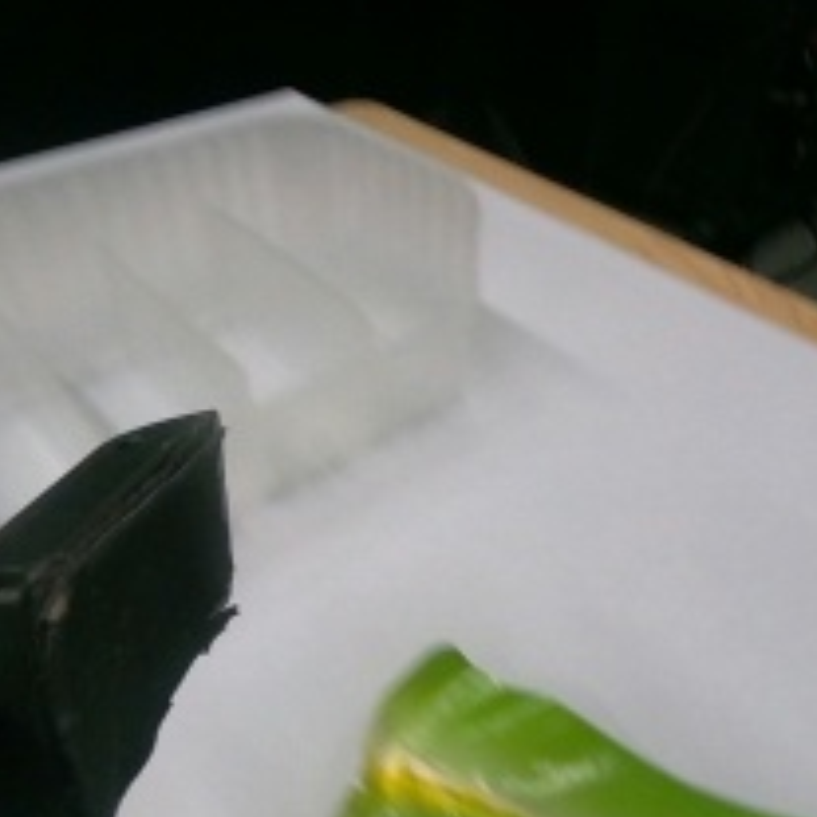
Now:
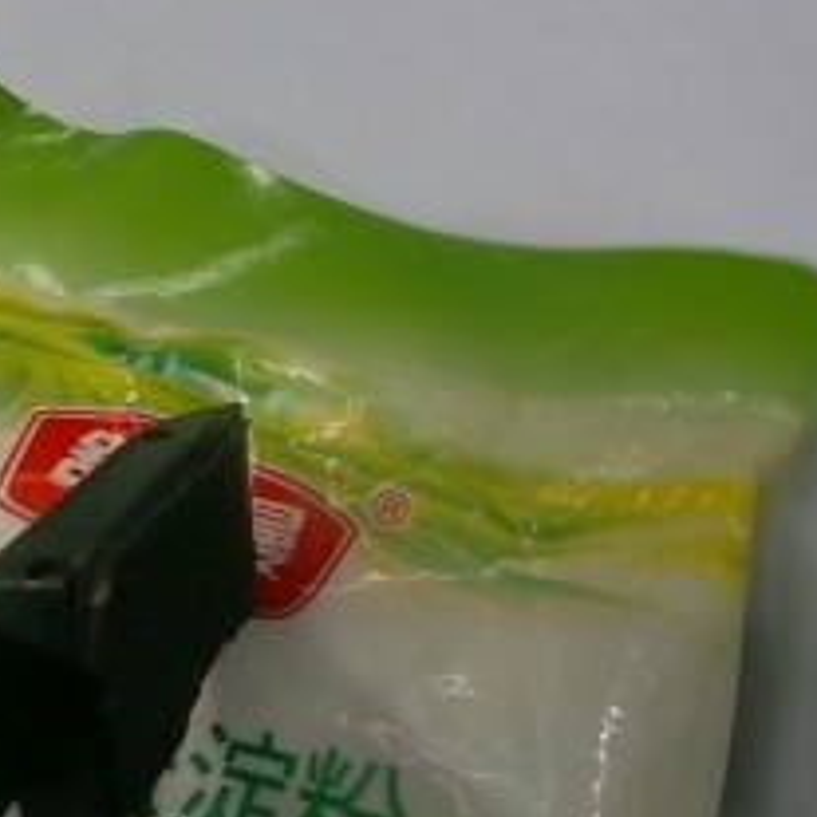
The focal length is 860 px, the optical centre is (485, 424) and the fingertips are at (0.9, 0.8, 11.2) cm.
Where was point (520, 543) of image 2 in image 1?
out of view
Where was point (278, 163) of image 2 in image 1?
[593, 716]
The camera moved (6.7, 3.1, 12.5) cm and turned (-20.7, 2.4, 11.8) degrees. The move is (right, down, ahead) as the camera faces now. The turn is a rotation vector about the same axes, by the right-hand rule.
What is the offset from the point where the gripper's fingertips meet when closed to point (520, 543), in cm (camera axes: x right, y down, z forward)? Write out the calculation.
Match in image 1: out of view, so can't triangulate
Depth by eye ≈ 10.0 cm
Right of the camera = (x - centre x) × depth / focal length = (520 - 485) × 10.0 / 860 = 0.4 cm
Down from the camera = (y - centre y) × depth / focal length = (543 - 424) × 10.0 / 860 = 1.4 cm
From the fingertips = (right, down, depth) - fingertips = (0.4, 1.4, 10.0) - (0.9, 0.8, 11.2) = (-0.5, 0.6, -1.2) cm
If I closed now, would that point be between the fingertips? yes
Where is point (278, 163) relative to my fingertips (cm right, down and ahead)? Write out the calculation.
Match in image 1: (593, 716)
Lens distortion: small
Without the rotation = (593, 716) rotated by (20.7, -2.4, -11.8) degrees = (575, 373)
Parallax in x = 575 - 278 = 297 px
Pixels from centre = 575 - 485 = 90 px
Depth = (focal length × move right - pixels from centre × move ahead) / parallax = (860 × 6.7 - 90 × 12.5) / 297 = (5762 - 1125) / 297 = 4637 / 297 = 15.6 cm
Right of the camera = (x - centre x) × depth / focal length = (278 - 485) × 15.6 / 860 = -3.8 cm
Down from the camera = (y - centre y) × depth / focal length = (163 - 424) × 15.6 / 860 = -4.7 cm
From the fingertips = (right, down, depth) - fingertips = (-3.8, -4.7, 15.6) - (0.9, 0.8, 11.2) = (-4.7, -5.5, 4.4) cm
If I closed now, would that point be between the fingertips? no
